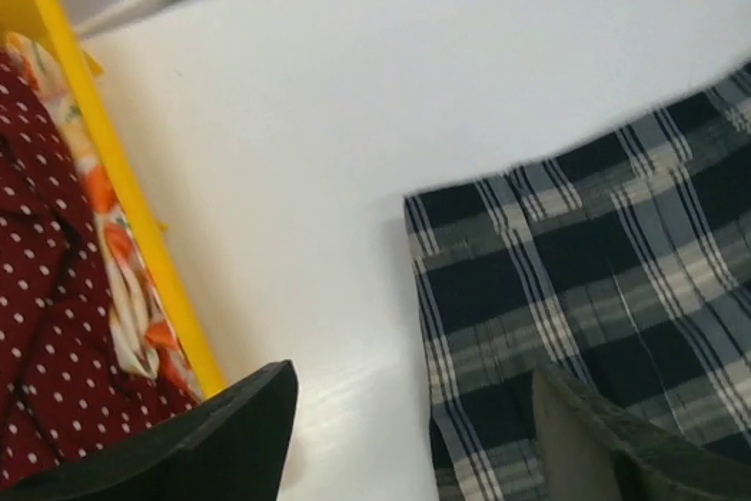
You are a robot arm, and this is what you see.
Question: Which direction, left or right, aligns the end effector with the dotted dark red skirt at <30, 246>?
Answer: left

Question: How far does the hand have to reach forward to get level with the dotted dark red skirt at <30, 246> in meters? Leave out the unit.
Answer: 0.14

